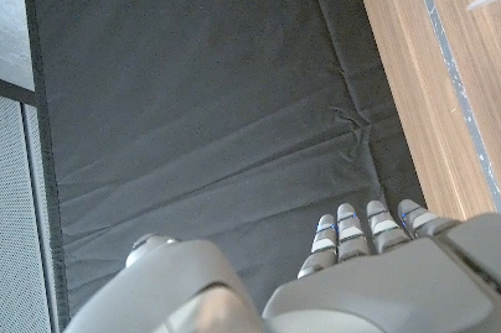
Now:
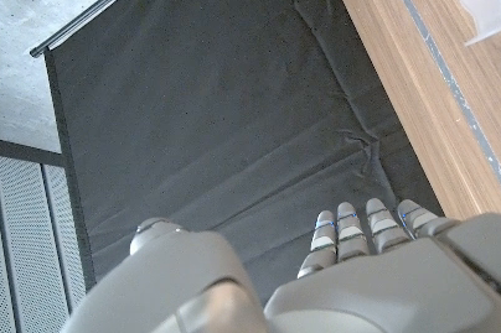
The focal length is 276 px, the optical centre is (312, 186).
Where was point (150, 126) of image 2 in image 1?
[132, 76]
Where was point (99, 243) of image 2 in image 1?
[69, 193]
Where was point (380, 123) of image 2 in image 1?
[374, 106]
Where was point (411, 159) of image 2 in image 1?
[402, 148]
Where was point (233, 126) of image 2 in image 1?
[220, 88]
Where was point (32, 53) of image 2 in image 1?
out of view
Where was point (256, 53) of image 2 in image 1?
[252, 11]
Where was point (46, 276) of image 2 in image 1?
[20, 220]
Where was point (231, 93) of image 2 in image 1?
[221, 51]
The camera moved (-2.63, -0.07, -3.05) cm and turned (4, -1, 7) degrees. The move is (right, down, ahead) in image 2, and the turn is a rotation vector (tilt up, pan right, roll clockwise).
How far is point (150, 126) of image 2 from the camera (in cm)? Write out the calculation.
Same point in image 1: (132, 76)
Lens distortion: small, but non-square pixels can throw off triangulation
Depth ≈ 73.9 cm
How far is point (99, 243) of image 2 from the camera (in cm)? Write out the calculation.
Same point in image 1: (69, 193)
Lens distortion: small, but non-square pixels can throw off triangulation
Depth ≈ 71.7 cm
